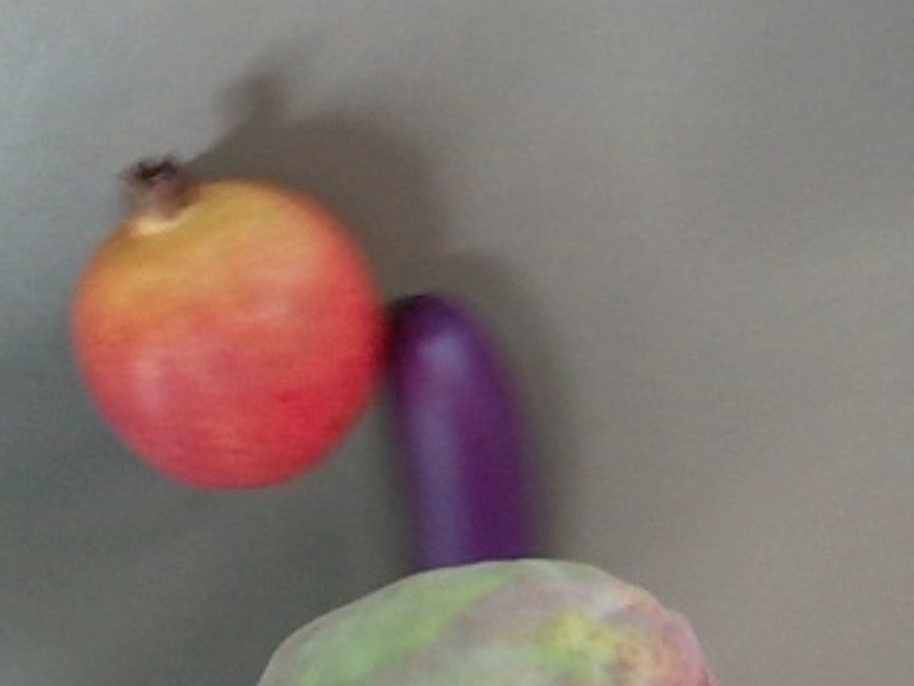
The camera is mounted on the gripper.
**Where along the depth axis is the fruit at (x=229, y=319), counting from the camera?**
0.257 m from the camera.

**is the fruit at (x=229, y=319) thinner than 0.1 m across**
Yes

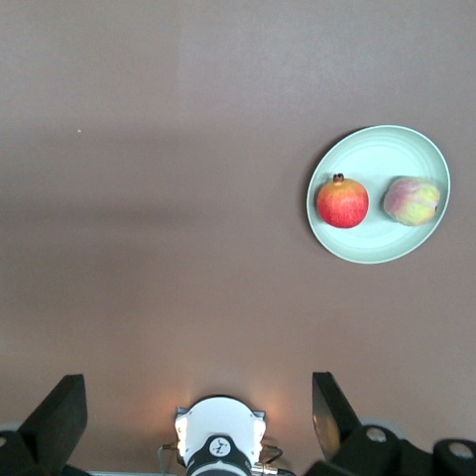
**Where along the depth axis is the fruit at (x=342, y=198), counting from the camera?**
0.560 m from the camera.

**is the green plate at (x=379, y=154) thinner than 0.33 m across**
Yes

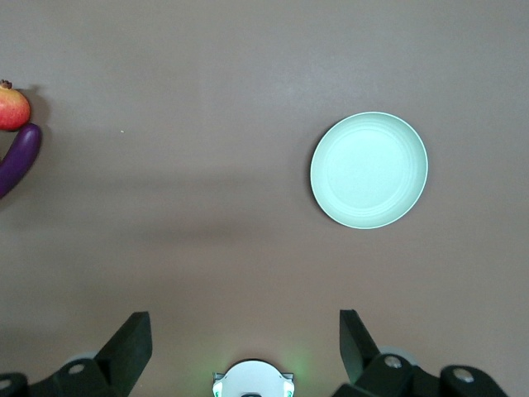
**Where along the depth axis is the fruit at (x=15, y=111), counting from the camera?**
0.553 m from the camera.

